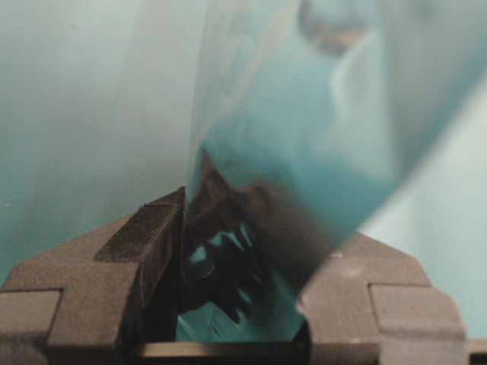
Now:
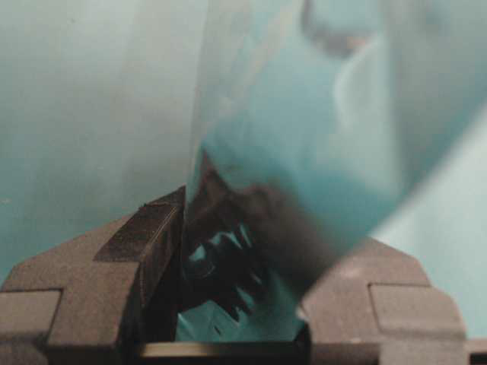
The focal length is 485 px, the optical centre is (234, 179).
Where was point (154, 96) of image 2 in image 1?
[153, 100]
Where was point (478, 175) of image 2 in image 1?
[474, 176]
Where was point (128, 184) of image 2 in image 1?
[128, 186]
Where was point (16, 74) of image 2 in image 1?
[17, 79]
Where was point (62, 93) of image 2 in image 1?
[62, 97]
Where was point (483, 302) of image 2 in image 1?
[482, 302]
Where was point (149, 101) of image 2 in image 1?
[148, 105]
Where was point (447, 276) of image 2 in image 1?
[445, 276]
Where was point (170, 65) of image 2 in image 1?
[168, 69]
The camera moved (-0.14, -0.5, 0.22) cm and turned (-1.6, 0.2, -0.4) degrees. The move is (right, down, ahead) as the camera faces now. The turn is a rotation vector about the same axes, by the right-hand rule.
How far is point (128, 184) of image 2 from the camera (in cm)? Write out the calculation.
Same point in image 1: (128, 186)
Lens distortion: small
With the camera's turn undone = (128, 186) rotated by (1.6, -0.2, 0.4) degrees = (126, 172)
Shift in y = 172 − 184 = -12 px
Pixels from centre = 172 − 179 = -7 px
Depth = (focal length × move down − pixels from centre × move ahead) / shift = (485 × (-0.5) − (-7) × 0.22) / (-12) = (-242.5 − (-1.54)) / (-12) = -240.96 / (-12) = 20.1 cm
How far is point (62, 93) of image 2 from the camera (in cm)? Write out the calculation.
Same point in image 1: (62, 97)
Lens distortion: small
With the camera's turn undone = (62, 97) rotated by (1.6, -0.2, 0.4) degrees = (60, 82)
Shift in y = 82 − 93 = -11 px
Pixels from centre = 82 − 179 = -97 px
Depth = (focal length × move down − pixels from centre × move ahead) / shift = (485 × (-0.5) − (-97) × 0.22) / (-11) = (-242.5 − (-21.34)) / (-11) = -221.16 / (-11) = 20.1 cm
